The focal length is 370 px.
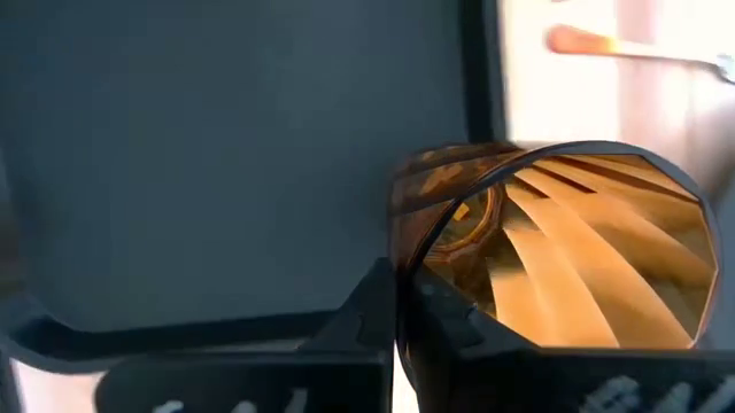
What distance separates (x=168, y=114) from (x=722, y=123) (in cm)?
37.8

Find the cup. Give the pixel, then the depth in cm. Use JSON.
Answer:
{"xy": [574, 258], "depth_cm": 13.0}

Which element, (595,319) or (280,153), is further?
(280,153)

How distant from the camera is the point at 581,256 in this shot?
12.9cm

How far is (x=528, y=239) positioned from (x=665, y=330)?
1.89 inches

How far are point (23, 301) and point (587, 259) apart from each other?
32.7cm

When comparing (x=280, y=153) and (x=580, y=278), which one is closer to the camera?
(x=580, y=278)

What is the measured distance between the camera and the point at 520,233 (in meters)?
0.137

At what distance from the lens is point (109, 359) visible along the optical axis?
24.6 centimetres

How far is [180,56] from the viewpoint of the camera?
0.801 feet

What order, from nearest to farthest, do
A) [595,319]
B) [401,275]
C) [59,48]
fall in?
[401,275]
[595,319]
[59,48]

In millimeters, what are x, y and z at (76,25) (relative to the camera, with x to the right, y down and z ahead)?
(-189, -120, 241)

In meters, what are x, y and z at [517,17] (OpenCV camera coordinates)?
(0.101, -0.127, 0.245)

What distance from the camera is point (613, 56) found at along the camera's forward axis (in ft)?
0.814

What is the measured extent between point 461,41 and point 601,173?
158mm

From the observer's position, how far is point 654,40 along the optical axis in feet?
0.814

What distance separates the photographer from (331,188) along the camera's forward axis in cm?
25.1

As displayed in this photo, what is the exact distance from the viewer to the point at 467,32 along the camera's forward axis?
0.805 feet
